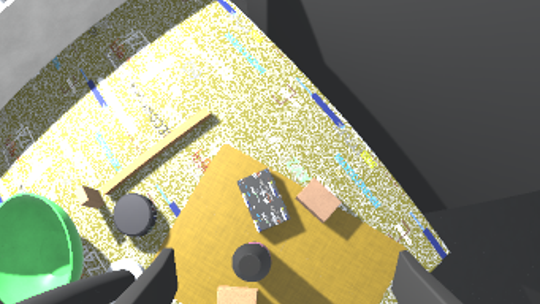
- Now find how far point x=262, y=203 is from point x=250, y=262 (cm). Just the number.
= 18.5
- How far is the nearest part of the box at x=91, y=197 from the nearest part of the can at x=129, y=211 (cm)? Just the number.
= 3.9
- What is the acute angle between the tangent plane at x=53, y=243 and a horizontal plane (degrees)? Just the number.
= 1
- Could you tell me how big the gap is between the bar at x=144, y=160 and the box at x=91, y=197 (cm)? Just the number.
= 1.4
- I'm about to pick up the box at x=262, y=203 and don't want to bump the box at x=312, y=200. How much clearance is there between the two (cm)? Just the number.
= 2.5
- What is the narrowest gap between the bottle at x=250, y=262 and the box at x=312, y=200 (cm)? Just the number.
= 10.5
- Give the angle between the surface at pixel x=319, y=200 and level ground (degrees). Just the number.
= 1
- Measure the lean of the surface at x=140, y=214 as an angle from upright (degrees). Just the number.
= 89
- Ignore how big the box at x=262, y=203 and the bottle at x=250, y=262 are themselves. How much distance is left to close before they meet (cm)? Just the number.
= 1.8
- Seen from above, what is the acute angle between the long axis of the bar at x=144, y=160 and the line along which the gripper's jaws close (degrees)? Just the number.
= 38
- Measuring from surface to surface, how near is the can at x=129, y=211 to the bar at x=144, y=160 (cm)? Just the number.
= 3.2
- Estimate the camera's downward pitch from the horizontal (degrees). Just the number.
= 75
